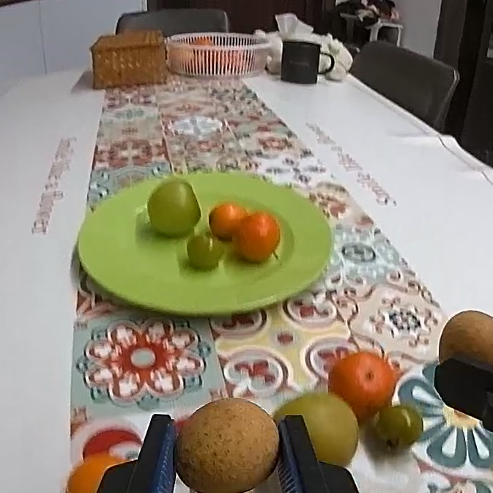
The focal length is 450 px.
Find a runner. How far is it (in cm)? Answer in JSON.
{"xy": [152, 359], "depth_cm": 30.0}
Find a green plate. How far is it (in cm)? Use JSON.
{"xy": [115, 267], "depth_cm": 34.9}
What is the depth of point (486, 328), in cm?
13.6
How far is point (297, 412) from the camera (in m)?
0.215
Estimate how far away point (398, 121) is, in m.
0.733
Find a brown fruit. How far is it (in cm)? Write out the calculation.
Position in the image: (226, 456)
Endpoints: (176, 447), (278, 447)
Apparent size = 278 − 176 = 102 px
Actual size ≈ 2.6 cm
Depth = focal length × actual size ÷ apparent size = 450 × 2.6 ÷ 102 = 11.5 cm
